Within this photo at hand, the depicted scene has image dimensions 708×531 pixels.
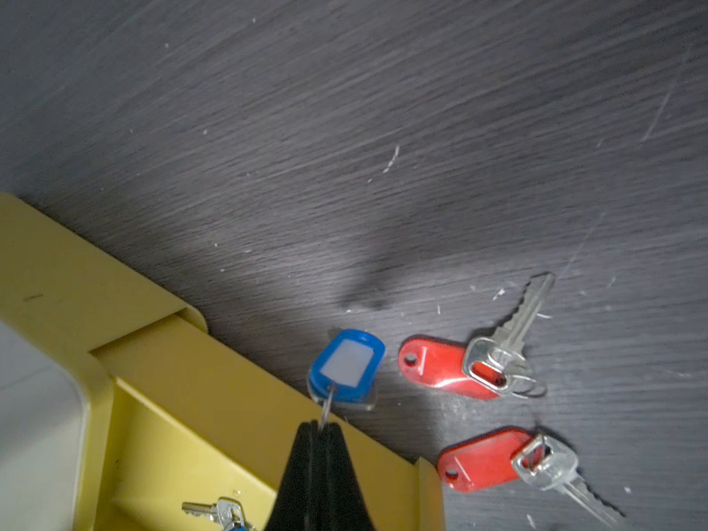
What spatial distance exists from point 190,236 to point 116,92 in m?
0.09

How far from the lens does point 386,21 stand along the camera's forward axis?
12.7 centimetres

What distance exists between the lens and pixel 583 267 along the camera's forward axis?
0.13 meters

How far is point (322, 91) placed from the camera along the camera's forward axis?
5.45 inches

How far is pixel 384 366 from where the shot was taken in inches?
6.19

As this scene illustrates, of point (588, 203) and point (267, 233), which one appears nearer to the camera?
point (588, 203)

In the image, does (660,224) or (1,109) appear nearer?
(660,224)

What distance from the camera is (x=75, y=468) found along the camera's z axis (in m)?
0.12

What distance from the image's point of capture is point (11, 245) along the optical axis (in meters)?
0.15

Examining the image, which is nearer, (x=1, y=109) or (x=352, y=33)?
(x=352, y=33)

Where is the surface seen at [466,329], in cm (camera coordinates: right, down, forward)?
(5.1, 2.8, 14.4)

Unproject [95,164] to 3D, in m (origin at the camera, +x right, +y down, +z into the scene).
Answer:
(-0.170, -0.062, 0.180)

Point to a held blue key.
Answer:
[346, 366]

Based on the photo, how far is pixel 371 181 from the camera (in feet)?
0.46

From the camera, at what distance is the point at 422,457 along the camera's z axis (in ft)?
0.53

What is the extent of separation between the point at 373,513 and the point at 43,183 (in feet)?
0.94

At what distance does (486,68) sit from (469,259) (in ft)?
0.23

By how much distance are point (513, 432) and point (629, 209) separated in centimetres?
10.0
